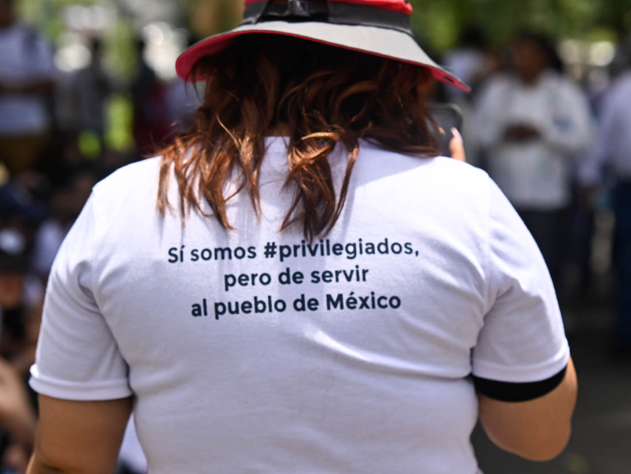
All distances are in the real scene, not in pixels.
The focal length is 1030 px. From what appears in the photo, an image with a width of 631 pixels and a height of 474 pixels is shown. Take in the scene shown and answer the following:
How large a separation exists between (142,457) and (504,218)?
6.18 feet

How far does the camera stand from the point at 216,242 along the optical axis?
1541mm

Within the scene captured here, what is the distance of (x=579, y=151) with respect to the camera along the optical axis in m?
6.79

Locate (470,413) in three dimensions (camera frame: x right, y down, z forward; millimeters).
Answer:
(247, 282, 1654)

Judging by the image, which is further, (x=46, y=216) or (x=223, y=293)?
(x=46, y=216)

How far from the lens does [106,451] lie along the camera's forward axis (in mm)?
1713

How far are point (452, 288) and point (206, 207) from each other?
0.39m

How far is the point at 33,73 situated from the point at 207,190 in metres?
6.83

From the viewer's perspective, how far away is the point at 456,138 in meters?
1.92

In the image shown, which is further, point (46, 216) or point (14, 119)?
point (14, 119)

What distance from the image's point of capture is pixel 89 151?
11999mm

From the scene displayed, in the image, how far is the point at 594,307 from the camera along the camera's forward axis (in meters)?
8.43

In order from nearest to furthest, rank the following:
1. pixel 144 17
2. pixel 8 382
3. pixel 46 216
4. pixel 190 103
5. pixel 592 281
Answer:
1. pixel 190 103
2. pixel 8 382
3. pixel 46 216
4. pixel 592 281
5. pixel 144 17

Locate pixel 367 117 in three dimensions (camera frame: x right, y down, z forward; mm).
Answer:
(82, -190, 1640)

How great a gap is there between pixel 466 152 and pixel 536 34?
893 mm

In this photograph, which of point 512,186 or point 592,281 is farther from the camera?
point 592,281

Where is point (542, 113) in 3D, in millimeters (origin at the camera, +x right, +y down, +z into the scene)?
(1483, -808, 6725)

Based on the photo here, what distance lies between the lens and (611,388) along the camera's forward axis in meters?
6.33

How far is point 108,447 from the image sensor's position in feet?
5.62

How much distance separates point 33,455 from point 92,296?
33 centimetres

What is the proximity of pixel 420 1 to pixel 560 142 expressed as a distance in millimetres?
18653

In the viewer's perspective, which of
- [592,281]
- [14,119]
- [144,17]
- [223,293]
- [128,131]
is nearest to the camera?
[223,293]

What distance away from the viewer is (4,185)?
6617 millimetres
